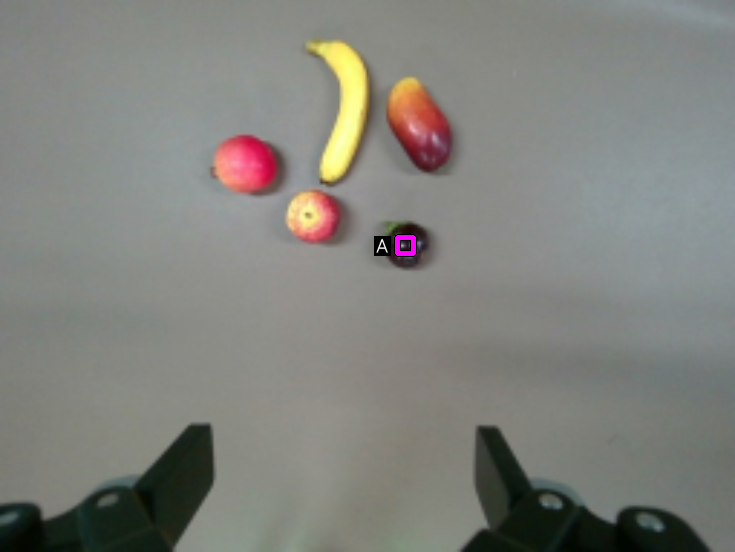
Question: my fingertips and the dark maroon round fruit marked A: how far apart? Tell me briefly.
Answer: 430 millimetres, roughly.

